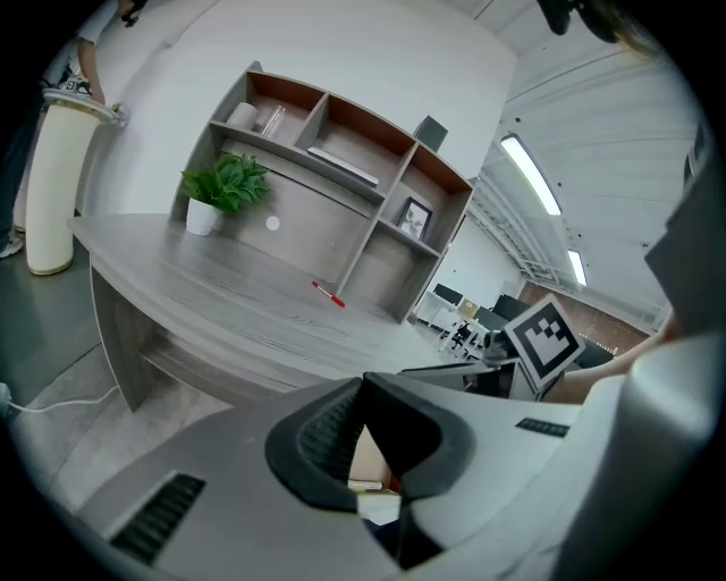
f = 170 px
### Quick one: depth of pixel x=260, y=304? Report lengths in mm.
Around 289 millimeters.

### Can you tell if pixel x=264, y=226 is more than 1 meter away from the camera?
No.

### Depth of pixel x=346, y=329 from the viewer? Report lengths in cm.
Around 37.3 centimeters.

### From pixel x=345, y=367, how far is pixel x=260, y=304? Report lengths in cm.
Around 19.0 centimeters.

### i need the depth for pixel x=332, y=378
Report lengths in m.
Around 0.221 meters.

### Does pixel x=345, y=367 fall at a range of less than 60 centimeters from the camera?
Yes.

